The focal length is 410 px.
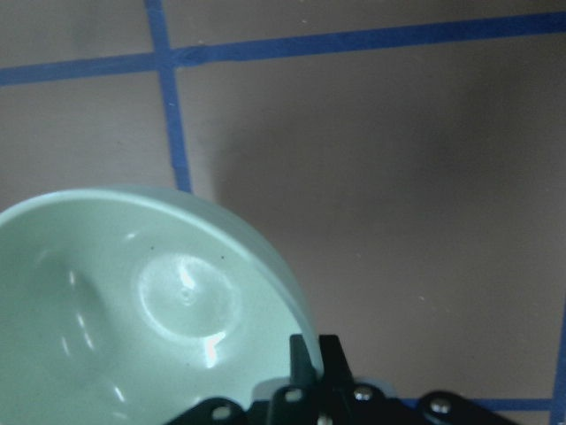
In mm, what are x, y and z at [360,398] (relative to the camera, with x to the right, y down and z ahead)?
(20, 50, 111)

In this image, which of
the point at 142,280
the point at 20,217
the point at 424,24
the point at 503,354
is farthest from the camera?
the point at 503,354

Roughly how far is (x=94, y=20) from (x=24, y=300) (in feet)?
0.520

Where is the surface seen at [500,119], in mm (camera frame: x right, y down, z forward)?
(118, -51, 226)

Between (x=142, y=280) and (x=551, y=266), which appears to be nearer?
(x=142, y=280)

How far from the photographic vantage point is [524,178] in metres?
0.234

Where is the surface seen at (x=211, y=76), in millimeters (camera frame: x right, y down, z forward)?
(-42, -78, 235)

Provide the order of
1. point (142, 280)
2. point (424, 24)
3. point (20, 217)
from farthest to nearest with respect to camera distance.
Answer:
point (424, 24), point (142, 280), point (20, 217)

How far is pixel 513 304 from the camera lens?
0.257m

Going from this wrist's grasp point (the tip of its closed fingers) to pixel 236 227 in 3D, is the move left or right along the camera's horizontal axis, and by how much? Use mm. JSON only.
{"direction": "left", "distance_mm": 30}

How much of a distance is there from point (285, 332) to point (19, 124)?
21.5 centimetres

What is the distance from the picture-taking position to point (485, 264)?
251mm

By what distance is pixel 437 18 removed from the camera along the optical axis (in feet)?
0.702

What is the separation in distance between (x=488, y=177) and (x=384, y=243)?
0.230 ft

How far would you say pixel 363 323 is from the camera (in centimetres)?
27.2

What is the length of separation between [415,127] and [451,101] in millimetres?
23

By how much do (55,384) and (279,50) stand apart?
195 mm

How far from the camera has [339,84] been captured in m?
0.229

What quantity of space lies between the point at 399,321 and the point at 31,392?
0.205 metres

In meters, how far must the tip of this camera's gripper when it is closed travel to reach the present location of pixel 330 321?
0.116

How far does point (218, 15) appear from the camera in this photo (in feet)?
0.737

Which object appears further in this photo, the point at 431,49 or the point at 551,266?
the point at 551,266

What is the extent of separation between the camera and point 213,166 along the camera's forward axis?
0.251m

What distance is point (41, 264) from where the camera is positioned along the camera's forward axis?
16.7cm

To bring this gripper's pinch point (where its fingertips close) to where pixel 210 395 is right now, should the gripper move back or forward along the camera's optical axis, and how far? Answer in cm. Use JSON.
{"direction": "forward", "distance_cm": 3.3}

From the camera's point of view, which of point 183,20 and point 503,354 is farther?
point 503,354

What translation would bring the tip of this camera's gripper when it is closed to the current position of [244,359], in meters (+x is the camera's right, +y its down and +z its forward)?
(-0.030, 0.010, 0.029)
